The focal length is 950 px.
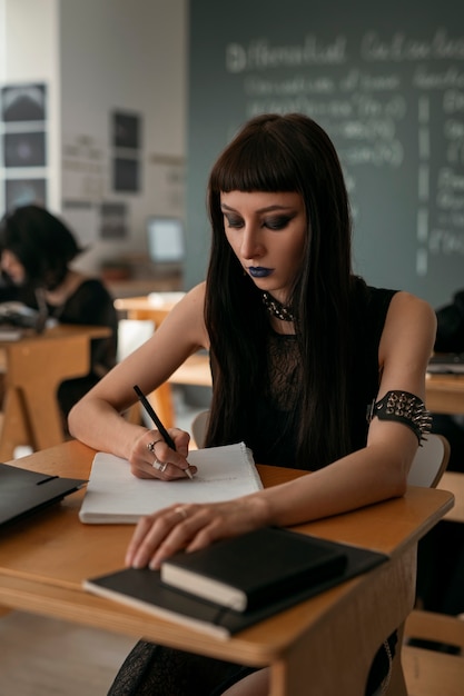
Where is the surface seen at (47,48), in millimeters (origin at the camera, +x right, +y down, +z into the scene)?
(-1237, -2008, 6387)

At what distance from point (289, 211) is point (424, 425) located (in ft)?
1.36

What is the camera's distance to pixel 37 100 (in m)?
6.44

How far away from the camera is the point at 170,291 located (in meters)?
7.18

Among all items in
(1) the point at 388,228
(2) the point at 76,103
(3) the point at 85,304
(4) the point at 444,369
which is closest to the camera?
(4) the point at 444,369

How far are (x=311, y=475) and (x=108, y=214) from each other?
5950mm

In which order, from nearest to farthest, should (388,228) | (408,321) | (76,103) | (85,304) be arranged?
(408,321), (85,304), (388,228), (76,103)

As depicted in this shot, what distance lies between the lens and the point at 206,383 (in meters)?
3.32

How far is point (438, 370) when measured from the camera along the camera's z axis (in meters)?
2.75

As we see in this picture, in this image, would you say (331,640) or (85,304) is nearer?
(331,640)

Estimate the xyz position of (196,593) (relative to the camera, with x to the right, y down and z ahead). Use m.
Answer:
(-0.04, 0.25, 0.98)

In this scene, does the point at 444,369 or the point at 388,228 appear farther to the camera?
the point at 388,228

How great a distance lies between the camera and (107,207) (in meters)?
7.04

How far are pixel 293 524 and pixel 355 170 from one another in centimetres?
389

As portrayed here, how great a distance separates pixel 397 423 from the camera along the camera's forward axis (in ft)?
4.88

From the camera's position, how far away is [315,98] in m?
5.03

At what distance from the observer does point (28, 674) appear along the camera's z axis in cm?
245

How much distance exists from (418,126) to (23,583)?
4133 millimetres

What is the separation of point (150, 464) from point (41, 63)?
5.51 m

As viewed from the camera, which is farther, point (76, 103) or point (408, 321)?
point (76, 103)

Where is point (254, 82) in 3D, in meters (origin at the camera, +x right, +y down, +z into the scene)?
(0.12, -1.45, 5.20)

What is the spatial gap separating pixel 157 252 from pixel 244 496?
20.4 ft

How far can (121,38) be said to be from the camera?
7027 millimetres
